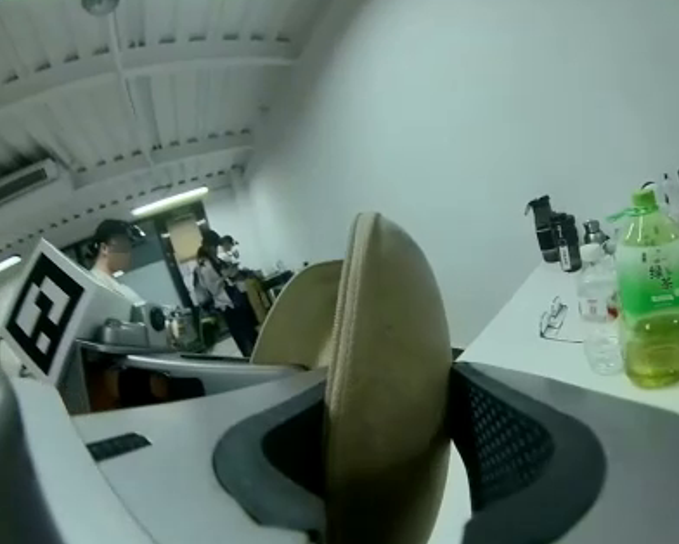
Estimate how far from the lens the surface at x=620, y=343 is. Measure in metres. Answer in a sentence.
The camera is separated from the surface at x=620, y=343 by 0.257 m.
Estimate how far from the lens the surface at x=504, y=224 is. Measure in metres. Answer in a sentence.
The camera is separated from the surface at x=504, y=224 by 1.032 m.
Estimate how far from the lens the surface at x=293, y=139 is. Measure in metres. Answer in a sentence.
The camera is separated from the surface at x=293, y=139 by 2.443 m.
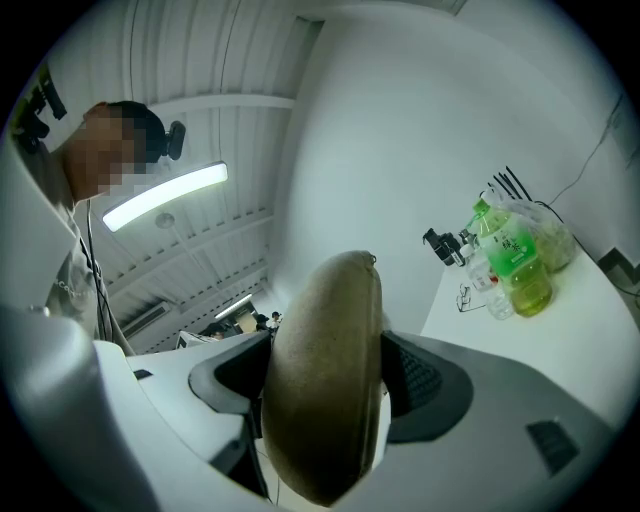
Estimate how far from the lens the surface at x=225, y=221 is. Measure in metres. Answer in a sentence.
The camera is separated from the surface at x=225, y=221 by 2.057 m.
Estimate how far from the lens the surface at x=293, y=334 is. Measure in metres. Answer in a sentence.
The camera is separated from the surface at x=293, y=334 by 0.086 m.
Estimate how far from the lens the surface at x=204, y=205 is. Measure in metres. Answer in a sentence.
The camera is separated from the surface at x=204, y=205 by 1.597 m.
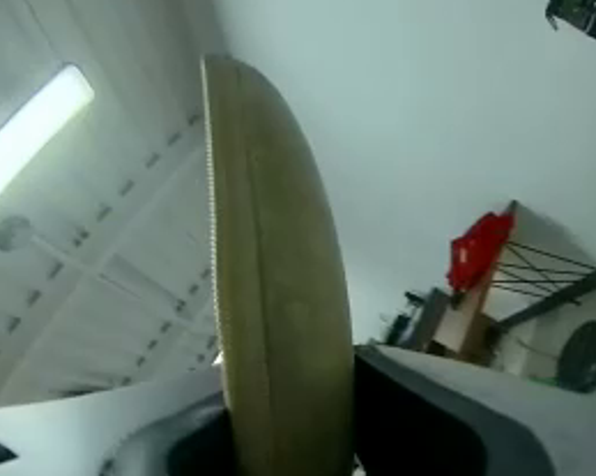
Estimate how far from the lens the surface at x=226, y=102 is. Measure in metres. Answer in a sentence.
The camera is separated from the surface at x=226, y=102 by 0.088 m.
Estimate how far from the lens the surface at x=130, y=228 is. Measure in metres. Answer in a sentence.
The camera is separated from the surface at x=130, y=228 by 2.304 m.
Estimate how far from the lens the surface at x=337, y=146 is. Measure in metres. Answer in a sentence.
The camera is separated from the surface at x=337, y=146 by 1.901 m.
